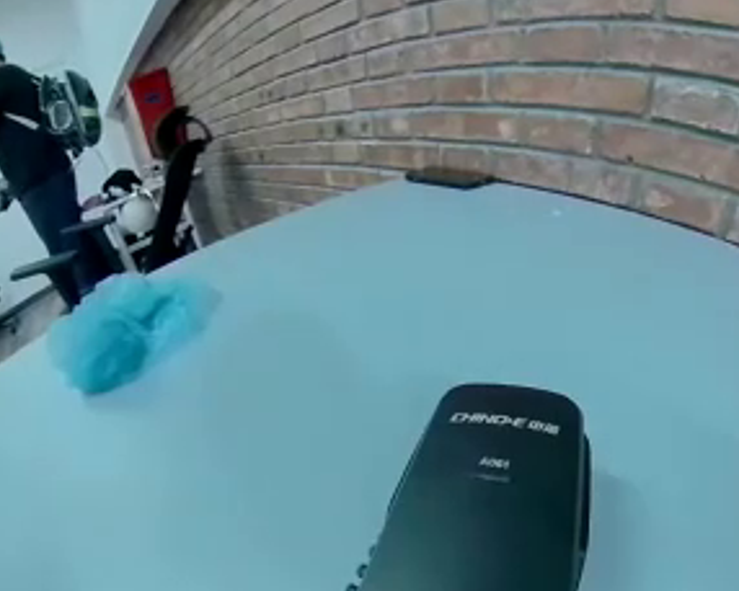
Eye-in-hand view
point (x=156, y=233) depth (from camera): 1385 mm
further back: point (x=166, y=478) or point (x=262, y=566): Point (x=166, y=478)
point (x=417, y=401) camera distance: 214 mm
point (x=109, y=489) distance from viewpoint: 200 mm
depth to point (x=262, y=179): 1458 mm
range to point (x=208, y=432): 226 mm
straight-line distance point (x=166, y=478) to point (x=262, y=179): 1386 mm
